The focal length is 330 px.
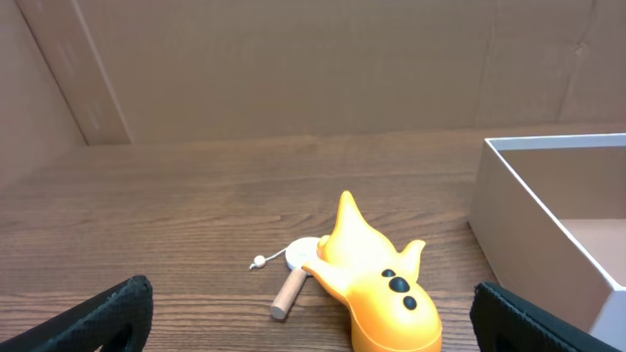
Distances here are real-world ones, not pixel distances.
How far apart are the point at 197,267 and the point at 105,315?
0.29 meters

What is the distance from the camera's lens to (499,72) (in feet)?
1.78

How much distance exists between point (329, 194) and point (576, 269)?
28.8cm

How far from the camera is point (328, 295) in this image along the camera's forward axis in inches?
11.75

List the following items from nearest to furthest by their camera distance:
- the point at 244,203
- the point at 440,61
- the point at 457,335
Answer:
the point at 457,335 → the point at 244,203 → the point at 440,61

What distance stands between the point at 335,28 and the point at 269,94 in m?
0.16

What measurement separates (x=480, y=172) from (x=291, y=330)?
0.24m

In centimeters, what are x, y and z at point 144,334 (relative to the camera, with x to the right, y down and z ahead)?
(-4.8, 4.5, 9.2)

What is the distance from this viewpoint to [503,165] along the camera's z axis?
0.929 feet

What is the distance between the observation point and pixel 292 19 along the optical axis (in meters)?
0.52

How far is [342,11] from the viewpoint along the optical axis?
0.51 meters

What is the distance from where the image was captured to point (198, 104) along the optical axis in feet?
1.99

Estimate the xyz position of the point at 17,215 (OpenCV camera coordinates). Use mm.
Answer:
(-423, 56, 465)

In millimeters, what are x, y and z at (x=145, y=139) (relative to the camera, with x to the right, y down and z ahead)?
(-335, -72, 654)

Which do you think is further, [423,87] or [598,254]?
[423,87]

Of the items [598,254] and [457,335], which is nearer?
[457,335]

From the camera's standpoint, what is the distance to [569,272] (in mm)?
195

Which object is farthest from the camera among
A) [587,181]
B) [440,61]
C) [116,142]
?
[116,142]

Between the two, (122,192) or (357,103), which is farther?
(357,103)

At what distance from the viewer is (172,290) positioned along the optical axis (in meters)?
0.32

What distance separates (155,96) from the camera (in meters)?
0.60

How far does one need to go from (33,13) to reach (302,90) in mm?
469

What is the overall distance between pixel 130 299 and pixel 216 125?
574 mm
